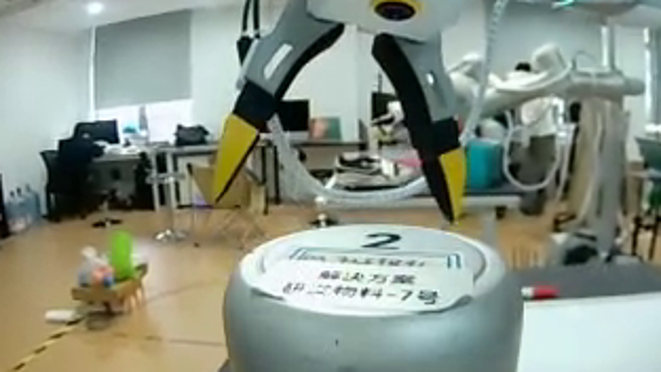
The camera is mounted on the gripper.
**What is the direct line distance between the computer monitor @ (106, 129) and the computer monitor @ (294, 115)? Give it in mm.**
2469 millimeters

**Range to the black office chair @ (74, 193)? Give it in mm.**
4364 millimeters

